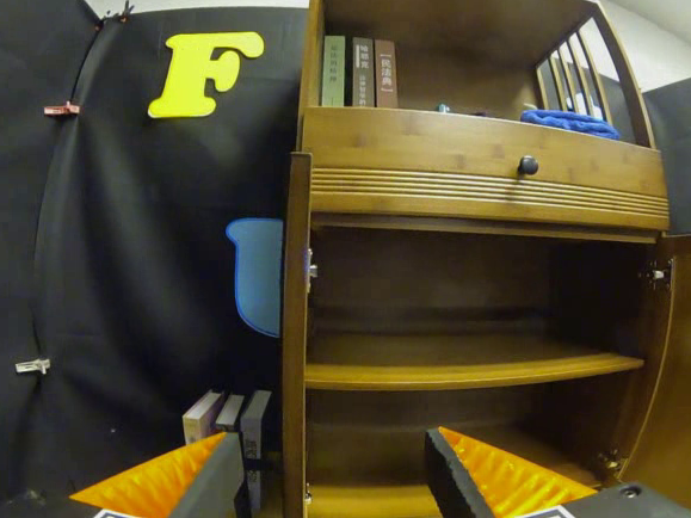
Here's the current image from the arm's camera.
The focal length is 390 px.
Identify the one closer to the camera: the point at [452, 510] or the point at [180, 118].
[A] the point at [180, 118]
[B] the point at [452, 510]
B
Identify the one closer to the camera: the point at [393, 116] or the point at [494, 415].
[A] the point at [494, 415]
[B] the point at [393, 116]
B
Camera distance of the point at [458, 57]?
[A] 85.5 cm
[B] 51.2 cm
A
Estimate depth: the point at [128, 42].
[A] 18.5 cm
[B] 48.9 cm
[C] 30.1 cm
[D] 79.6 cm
D
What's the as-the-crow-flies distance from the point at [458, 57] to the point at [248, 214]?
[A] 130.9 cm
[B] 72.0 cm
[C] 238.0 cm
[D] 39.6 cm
B
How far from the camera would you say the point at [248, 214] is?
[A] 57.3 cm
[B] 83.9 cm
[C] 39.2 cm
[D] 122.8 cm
B
